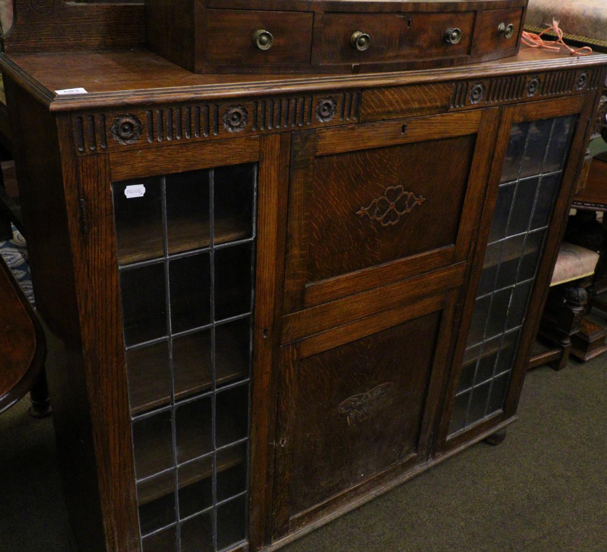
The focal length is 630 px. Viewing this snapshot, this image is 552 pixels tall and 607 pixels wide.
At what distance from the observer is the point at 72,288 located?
116 cm

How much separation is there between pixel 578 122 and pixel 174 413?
4.51ft

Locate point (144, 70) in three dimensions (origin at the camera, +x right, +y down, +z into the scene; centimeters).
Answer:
(-30, -39, 120)

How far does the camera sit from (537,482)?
216 cm

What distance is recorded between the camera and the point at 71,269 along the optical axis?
1.13 m

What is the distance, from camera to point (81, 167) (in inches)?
40.7

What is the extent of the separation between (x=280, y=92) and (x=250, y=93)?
0.06 metres

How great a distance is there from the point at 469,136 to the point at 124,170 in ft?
2.89

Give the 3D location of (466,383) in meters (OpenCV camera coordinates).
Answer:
(0.54, 0.36, 2.08)

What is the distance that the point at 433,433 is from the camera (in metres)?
2.06

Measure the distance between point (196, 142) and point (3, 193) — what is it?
1945 millimetres

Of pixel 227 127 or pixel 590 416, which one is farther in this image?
pixel 590 416

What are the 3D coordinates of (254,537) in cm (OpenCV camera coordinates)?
(-13, 71, 172)

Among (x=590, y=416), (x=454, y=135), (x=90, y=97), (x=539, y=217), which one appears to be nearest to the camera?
(x=90, y=97)

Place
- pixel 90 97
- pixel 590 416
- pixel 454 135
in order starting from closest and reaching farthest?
pixel 90 97
pixel 454 135
pixel 590 416

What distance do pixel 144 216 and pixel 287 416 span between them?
69 cm

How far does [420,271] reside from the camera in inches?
66.0

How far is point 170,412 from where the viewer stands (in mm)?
1389

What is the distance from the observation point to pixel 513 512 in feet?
6.68

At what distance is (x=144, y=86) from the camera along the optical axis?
109cm

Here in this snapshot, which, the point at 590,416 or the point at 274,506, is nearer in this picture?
the point at 274,506

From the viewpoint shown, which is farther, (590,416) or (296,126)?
(590,416)

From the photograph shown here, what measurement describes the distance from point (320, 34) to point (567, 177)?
101 cm
